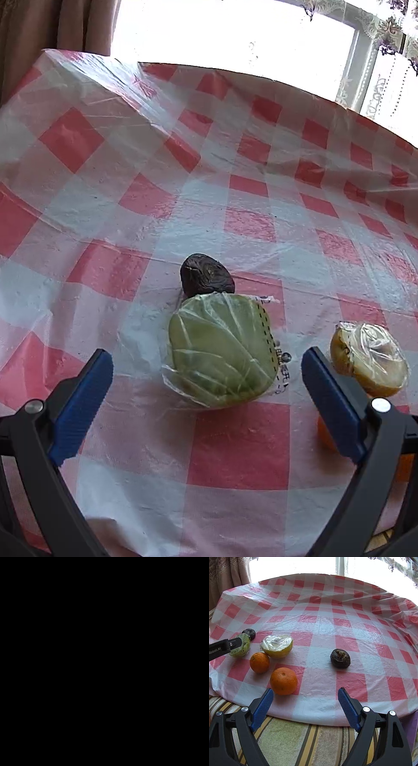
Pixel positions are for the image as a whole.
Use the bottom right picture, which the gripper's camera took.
[request] Is it more than 370 mm from the camera to the tabletop near (x=337, y=624)?
[reply] no
[request] Depth to point (x=333, y=737), please.
[reply] 98 mm
[request] Along the viewing direction, how far away is the wrapped yellow half fruit near (x=277, y=645)?
[reply] 163 mm
[request] please estimate depth for point (x=254, y=631)
[reply] 234 mm
[request] Say which is nearer to the lens: point (x=374, y=672) or point (x=320, y=639).
[reply] point (x=374, y=672)
[request] How much distance separates the camera from point (x=225, y=664)?
[reply] 175 mm
